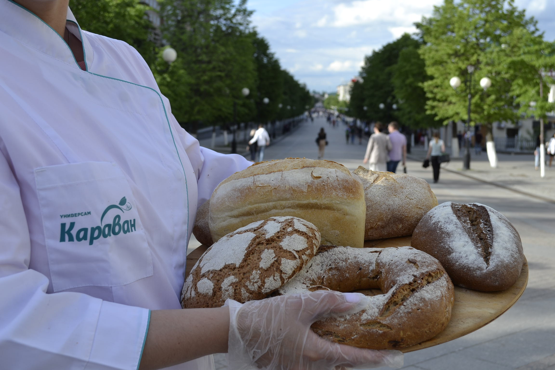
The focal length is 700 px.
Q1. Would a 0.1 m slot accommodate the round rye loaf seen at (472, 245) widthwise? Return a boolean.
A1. false

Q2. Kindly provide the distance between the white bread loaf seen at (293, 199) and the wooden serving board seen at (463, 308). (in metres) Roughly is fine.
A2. 0.30 m

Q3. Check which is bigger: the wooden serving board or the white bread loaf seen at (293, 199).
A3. the wooden serving board

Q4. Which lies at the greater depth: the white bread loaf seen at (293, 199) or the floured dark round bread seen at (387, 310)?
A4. the white bread loaf

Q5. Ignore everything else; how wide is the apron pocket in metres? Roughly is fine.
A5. 0.15 m

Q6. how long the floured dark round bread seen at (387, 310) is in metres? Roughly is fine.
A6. 0.21 m

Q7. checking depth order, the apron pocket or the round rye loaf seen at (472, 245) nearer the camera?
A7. the apron pocket

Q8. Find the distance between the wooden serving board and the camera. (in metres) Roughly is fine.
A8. 0.93 m

